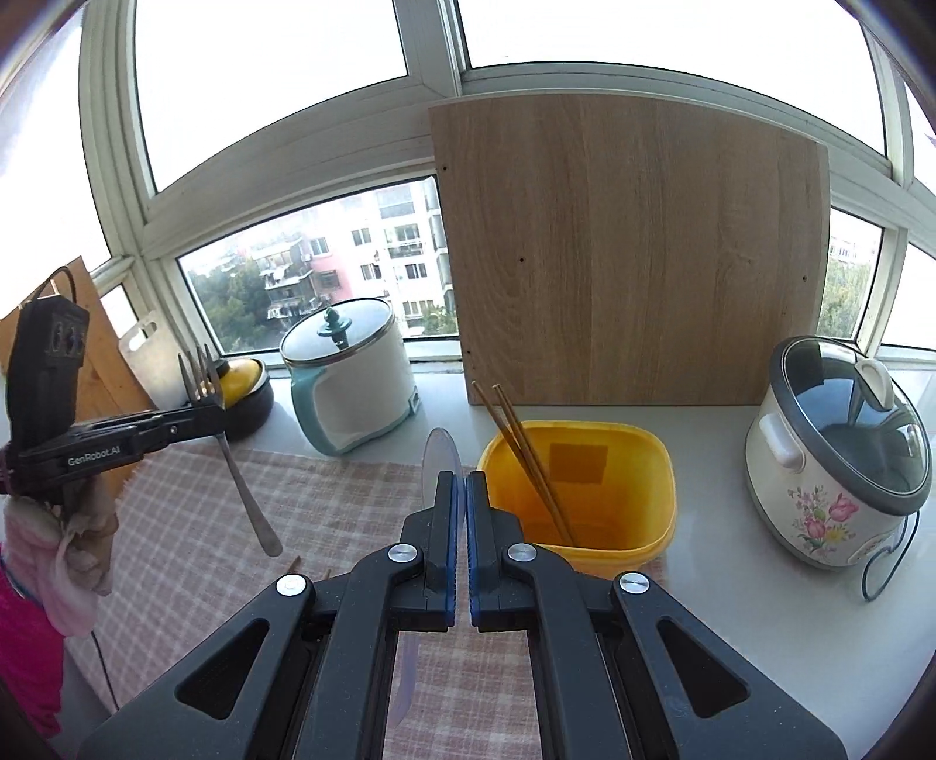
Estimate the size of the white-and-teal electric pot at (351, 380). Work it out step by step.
Actual span ≈ 19.2 cm
Edges: (328, 304), (367, 441)
Apparent span = √((367 − 328)² + (441 − 304)²) = 142 px
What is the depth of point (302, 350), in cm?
43.3
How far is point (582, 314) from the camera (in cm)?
42.1
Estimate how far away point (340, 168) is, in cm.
40.2
